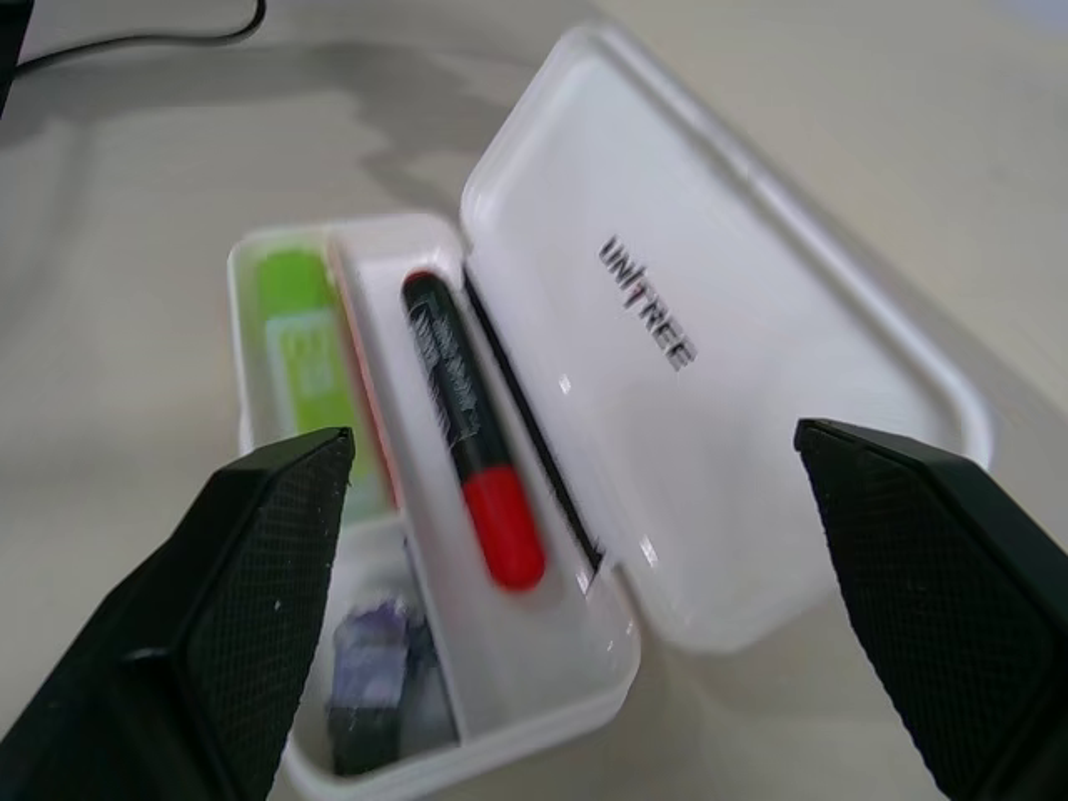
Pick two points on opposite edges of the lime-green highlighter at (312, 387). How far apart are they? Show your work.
True size: about 2.0 cm
Edge pixels: (276, 397), (356, 376)
Size in pixels = sqrt((356 - 276)^2 + (397 - 376)^2) = 83 px
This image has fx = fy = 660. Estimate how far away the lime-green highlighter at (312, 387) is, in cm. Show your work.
Distance = focal length * true size / size in pixels = 660 * 2.0 / 83 = 15.9 cm
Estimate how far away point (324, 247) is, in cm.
18.6
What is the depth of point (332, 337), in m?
0.163
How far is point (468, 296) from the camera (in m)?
0.184
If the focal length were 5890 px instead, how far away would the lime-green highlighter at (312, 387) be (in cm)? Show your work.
Distance = focal length * true size / size in pixels = 5890 * 2.0 / 83 = 141.9 cm
